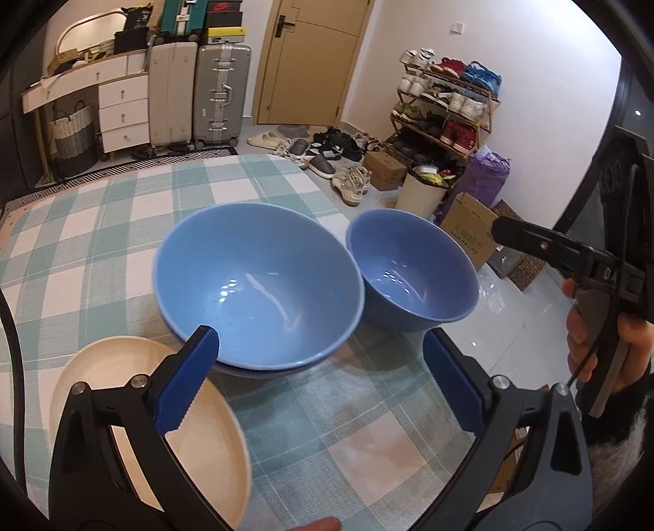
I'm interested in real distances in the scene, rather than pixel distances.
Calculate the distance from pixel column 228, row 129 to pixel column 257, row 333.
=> Roughly 2.056 m in a straight line.
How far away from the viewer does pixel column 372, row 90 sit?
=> Depth: 2.324 m.
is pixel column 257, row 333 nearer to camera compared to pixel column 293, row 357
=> nope
